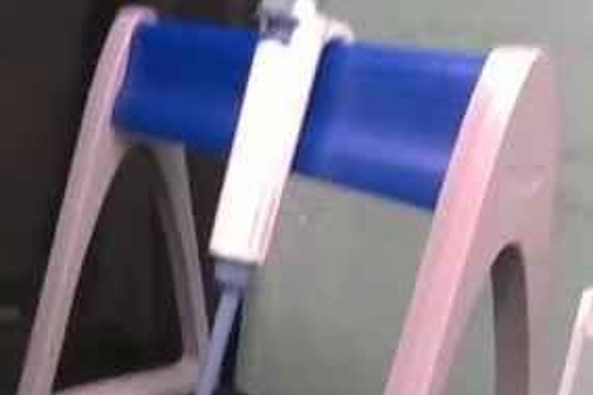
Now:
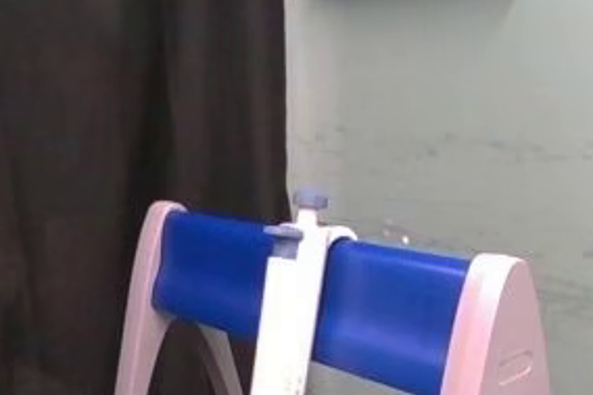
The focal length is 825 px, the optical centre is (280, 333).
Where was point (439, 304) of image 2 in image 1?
[446, 103]
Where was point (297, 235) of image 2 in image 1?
[293, 20]
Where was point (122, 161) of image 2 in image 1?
[83, 8]
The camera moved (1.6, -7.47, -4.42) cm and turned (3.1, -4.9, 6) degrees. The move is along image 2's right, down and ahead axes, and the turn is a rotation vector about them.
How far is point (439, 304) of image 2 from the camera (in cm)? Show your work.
Match in image 1: (446, 103)
Lens distortion: small
Corrected for the turn = (446, 103) rotated by (-3.1, 4.9, -6) degrees = (495, 127)
Disparity in y = 127 - 304 = -177 px
Pixels from centre = 127 - 333 = -206 px
Depth = (focal length * move down - pixels from centre * move ahead) / disparity = (825 * (-7.47) - (-206) * (-4.42)) / (-177) = (-6162.75 - 910.52) / (-177) = -7073.27 / (-177) = 40.0 cm
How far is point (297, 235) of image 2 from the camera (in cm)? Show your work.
Match in image 1: (293, 20)
Lens distortion: small
Corrected for the turn = (293, 20) rotated by (-3.1, 4.9, -6) degrees = (333, 66)
Disparity in y = 66 - 235 = -169 px
Pixels from centre = 66 - 333 = -267 px
Depth = (focal length * move down - pixels from centre * move ahead) / disparity = (825 * (-7.47) - (-267) * (-4.42)) / (-169) = (-6162.75 - 1180.14) / (-169) = -7342.89 / (-169) = 43.4 cm
